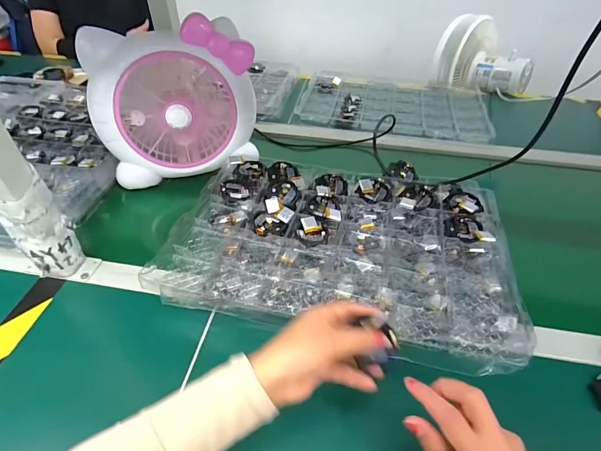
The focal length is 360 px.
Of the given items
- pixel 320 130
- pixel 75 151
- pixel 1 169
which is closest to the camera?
pixel 1 169

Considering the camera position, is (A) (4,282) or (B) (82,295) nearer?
(B) (82,295)

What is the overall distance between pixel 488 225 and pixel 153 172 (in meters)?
0.548

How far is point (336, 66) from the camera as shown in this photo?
2078mm

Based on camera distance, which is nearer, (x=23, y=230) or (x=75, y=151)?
(x=23, y=230)

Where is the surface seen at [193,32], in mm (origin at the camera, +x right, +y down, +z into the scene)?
(-162, -293, 546)

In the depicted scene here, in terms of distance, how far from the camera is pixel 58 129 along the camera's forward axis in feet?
2.324

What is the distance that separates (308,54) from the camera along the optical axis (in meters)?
2.132

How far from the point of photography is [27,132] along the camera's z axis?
69.6cm

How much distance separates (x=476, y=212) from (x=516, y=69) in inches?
28.62

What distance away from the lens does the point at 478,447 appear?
9.98 inches

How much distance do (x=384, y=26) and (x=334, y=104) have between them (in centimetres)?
119.4

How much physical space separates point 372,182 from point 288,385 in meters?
0.372

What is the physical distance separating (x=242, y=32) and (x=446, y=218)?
2100 mm

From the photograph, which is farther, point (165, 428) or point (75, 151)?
point (75, 151)

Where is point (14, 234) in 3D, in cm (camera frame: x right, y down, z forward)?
(-34.2, 1.0, 43.0)

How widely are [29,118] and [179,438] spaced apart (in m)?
0.760

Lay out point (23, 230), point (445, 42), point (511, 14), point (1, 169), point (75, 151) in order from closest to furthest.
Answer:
point (1, 169) → point (23, 230) → point (75, 151) → point (445, 42) → point (511, 14)

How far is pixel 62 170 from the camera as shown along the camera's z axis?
1.969ft

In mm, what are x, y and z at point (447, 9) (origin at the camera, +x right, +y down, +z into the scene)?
(619, -908, 1512)

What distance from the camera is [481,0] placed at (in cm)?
134.3

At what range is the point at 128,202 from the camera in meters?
0.666

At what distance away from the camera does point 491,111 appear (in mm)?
1032
